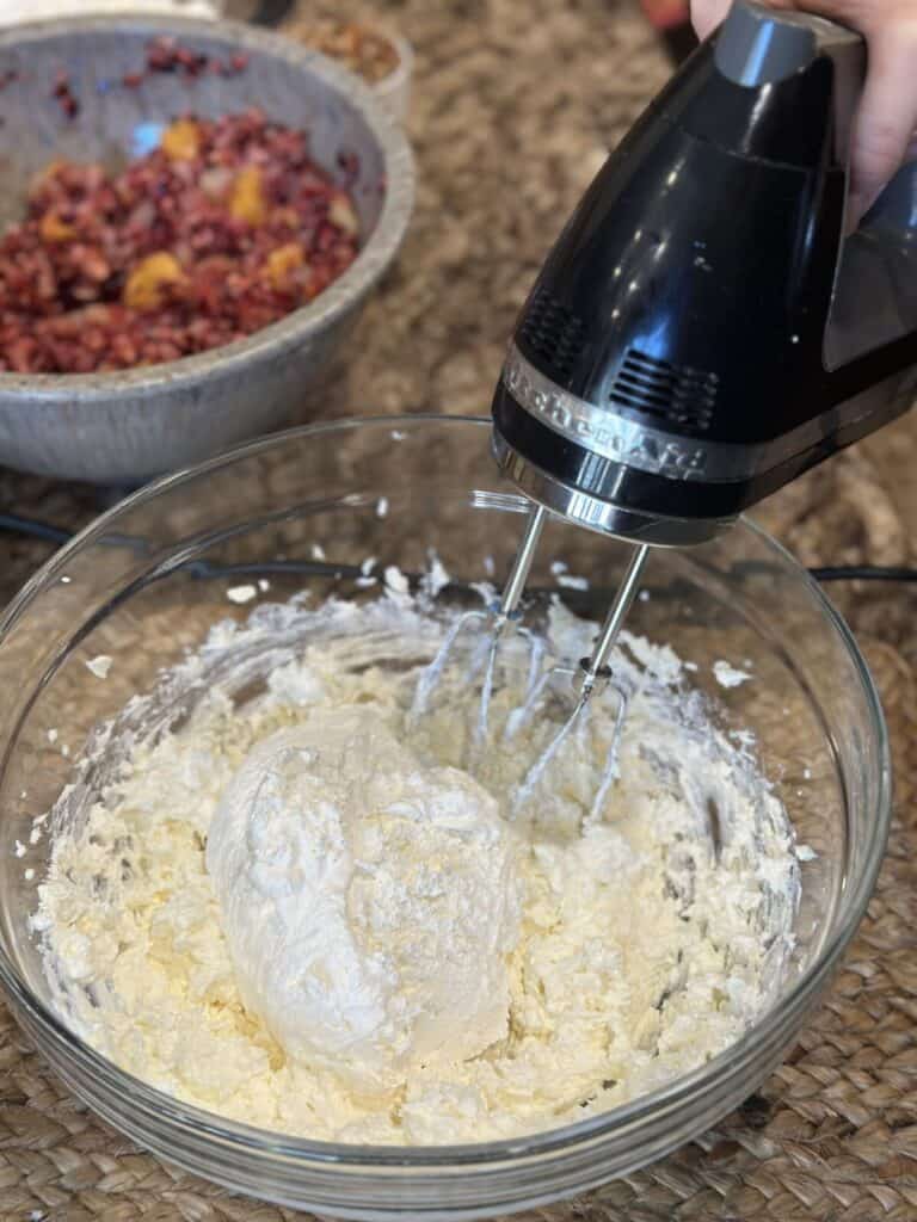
How much farther than the kitchenaid logo at 601,425 is the whipped cream cheese at 413,884 from the camera, in inches? Leave out the unit.
Answer:
3.4
Find which of the mixer vent at 665,390 and the spot at pixel 332,582 lies farther from the camera.
Answer:
spot at pixel 332,582
From where this photo was taken, how far away is the spot at pixel 769,900, in inches? Leave out the unit.
Answer:
26.2
How far is the whipped cream cheese at 413,884 away from the kitchenaid logo at 601,425, in inches? Leave out the unit.
Answer:
6.7
Depth to the spot at pixel 152,314, please. Give it in inches. Leave out the unit.
Answer:
32.8
What distance is the spot at pixel 588,412 from the camera at, in inches? Leave out the unit.
Answer:
21.4
